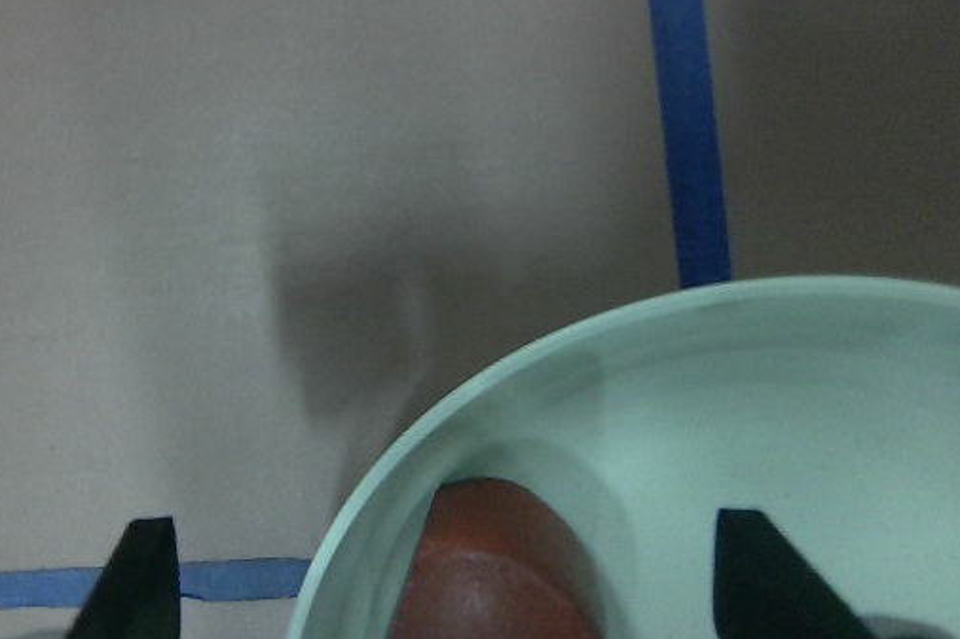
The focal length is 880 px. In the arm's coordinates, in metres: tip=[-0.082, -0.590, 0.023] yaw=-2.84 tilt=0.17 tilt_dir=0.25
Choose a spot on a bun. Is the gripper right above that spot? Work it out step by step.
Bun: at (490, 588)
Going straight down, the gripper lands at: (439, 538)
Gap right in the picture ≈ 0.009 m
Gap up in the picture ≈ -0.004 m
Picture right, in the arm's axes = (cos(yaw), sin(yaw)) = (cos(-2.84), sin(-2.84)) = (-0.955, -0.297)
Picture up, in the arm's axes = (-sin(yaw), cos(yaw)) = (0.297, -0.955)
Move = gap right · picture right + gap up · picture up = 0.009 · (-0.955, -0.297) + (-0.004) · (0.297, -0.955) = (-0.010, 0.001) m
Target = tip + move = (-0.082, -0.590) + (-0.010, 0.001) = (-0.092, -0.589) m
Distance to move = √((-0.010)² + 0.001²) = 0.010 m
Lined up (within 0.02 m)? 0.010 < 0.02, so yes
